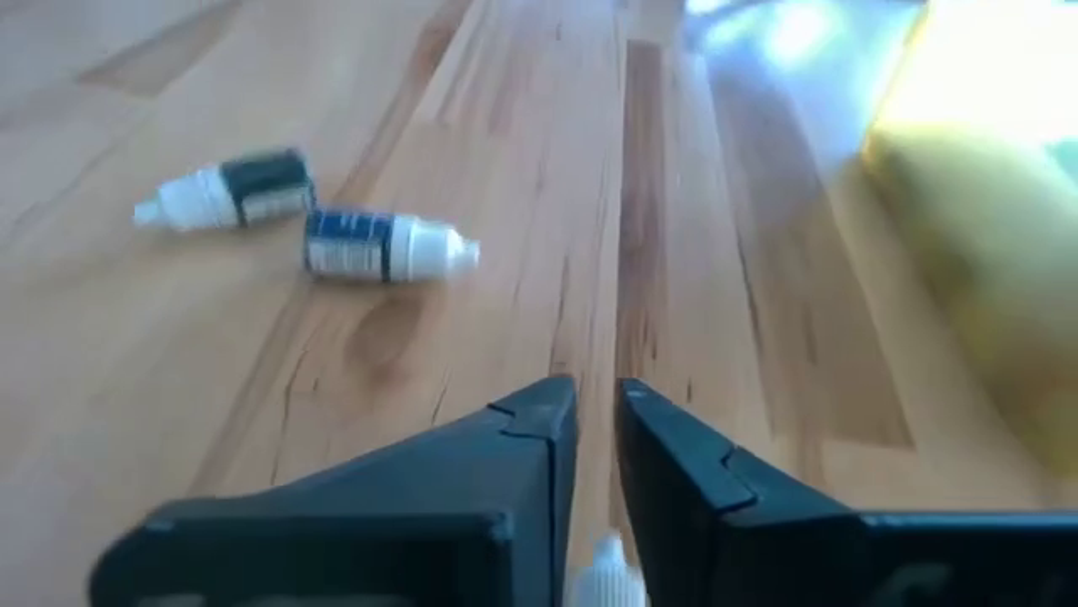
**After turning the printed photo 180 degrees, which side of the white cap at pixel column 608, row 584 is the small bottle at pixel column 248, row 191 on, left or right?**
Right.

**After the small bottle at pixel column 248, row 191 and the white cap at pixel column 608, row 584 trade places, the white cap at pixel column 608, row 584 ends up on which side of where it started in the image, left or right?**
Left.

